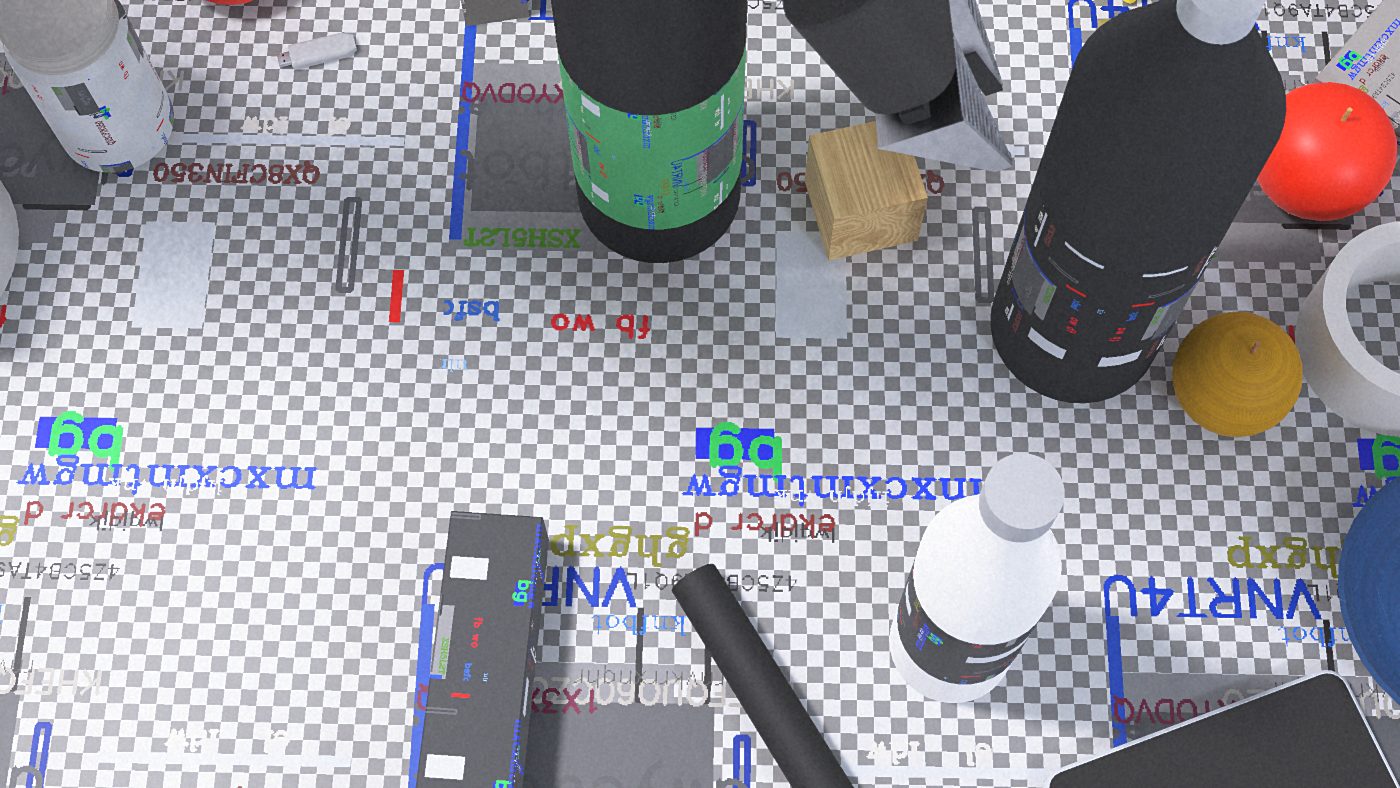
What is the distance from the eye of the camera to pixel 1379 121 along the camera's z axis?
3.159 feet

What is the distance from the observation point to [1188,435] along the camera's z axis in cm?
96.6

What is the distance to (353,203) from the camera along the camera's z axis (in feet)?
3.335

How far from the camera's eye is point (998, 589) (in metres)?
0.765

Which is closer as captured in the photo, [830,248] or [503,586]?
[503,586]

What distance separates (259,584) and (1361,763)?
53.8cm

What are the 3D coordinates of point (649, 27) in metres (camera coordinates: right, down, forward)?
(-0.021, -0.153, 0.791)

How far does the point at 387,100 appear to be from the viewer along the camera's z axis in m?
1.040

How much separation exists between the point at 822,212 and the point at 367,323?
0.802ft

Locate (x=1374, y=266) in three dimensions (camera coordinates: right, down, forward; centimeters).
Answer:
(34.7, -6.6, 97.7)

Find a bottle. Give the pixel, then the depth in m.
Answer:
(980, 583), 0.766 m

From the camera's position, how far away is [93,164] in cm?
101.0

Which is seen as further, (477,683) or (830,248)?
(830,248)

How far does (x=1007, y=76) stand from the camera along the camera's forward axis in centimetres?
104.4

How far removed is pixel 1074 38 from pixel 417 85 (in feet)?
1.195

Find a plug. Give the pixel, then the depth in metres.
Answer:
(318, 51), 1.043 metres

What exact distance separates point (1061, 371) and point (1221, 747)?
196 mm

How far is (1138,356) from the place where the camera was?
0.926 meters
